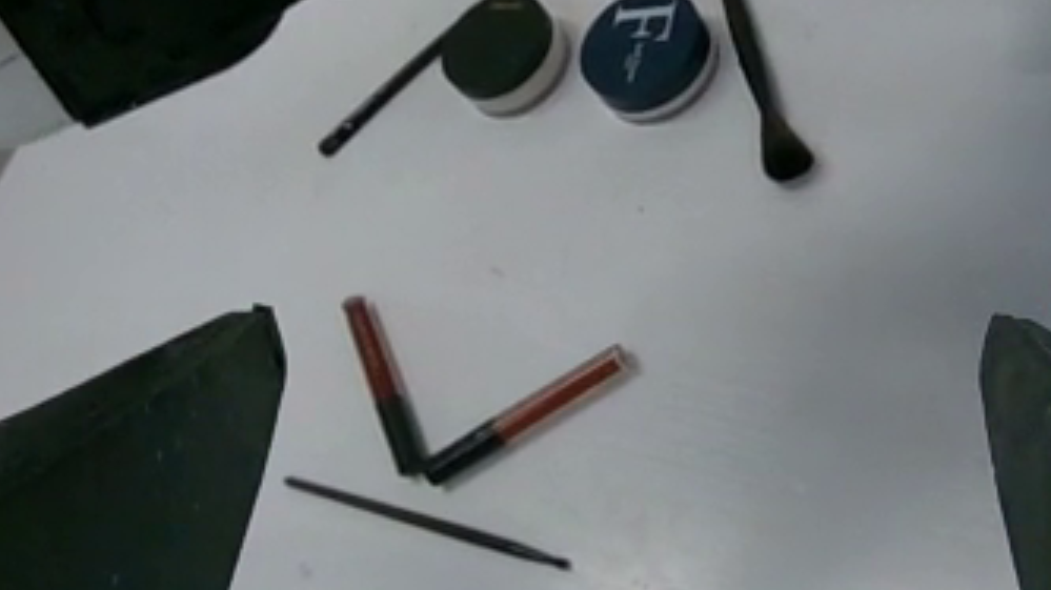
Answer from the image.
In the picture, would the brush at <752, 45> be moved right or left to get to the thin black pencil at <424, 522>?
left
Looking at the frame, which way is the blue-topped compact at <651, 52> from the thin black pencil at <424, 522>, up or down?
up
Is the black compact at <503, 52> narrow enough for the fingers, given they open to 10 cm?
Yes.
